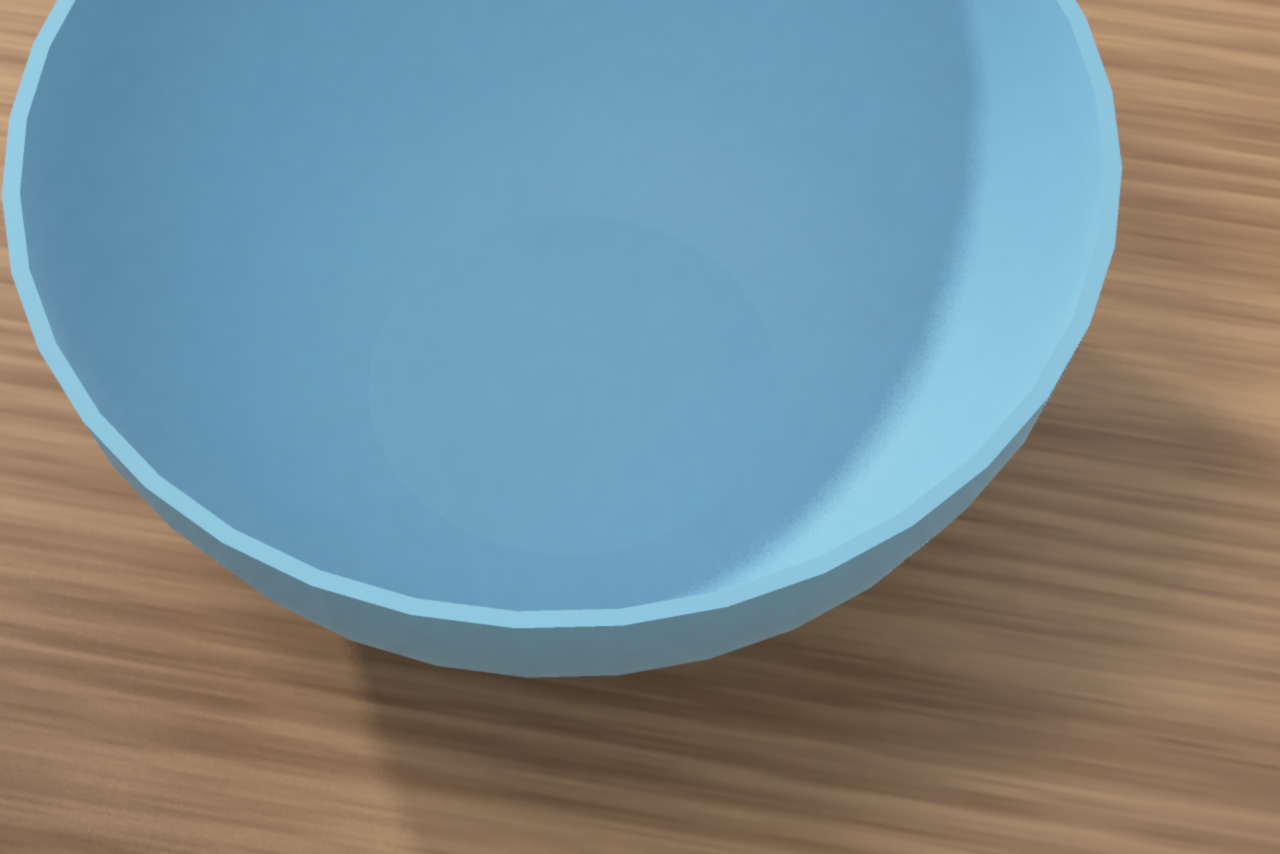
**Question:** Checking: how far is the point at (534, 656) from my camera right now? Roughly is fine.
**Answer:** 53 centimetres

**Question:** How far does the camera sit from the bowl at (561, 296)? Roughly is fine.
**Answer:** 64 centimetres

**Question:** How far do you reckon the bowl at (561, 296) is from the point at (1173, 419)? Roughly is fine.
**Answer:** 12 centimetres

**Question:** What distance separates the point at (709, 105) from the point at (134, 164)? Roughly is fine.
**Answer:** 11 centimetres

